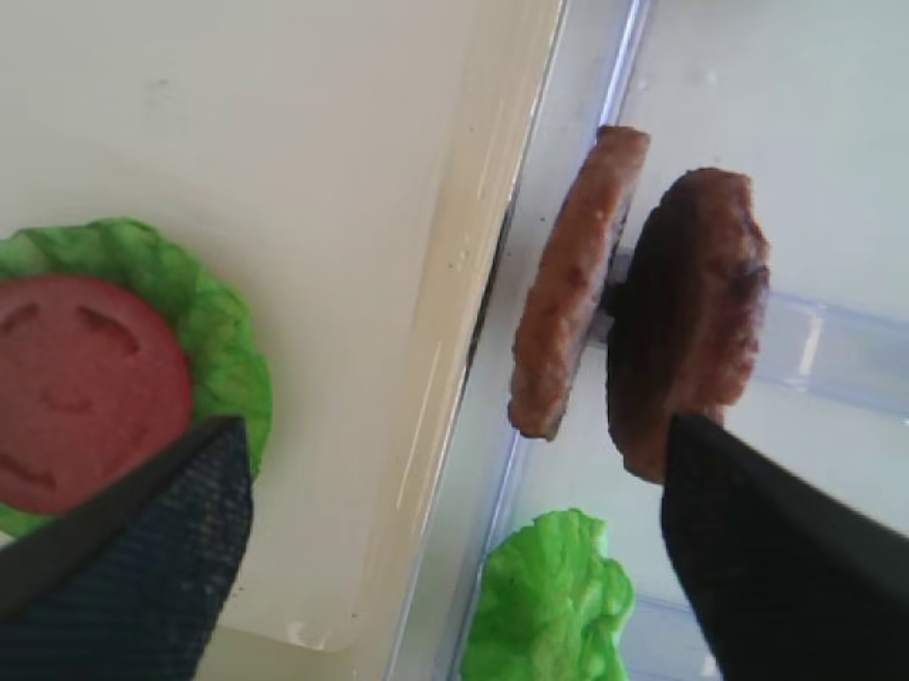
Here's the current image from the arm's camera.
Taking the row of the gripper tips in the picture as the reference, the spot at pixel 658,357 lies above it.
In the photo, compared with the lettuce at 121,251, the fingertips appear lower.
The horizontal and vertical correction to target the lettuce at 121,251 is 0.11 m to the left and 0.00 m up.
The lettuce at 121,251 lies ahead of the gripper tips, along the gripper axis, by 0.12 m.
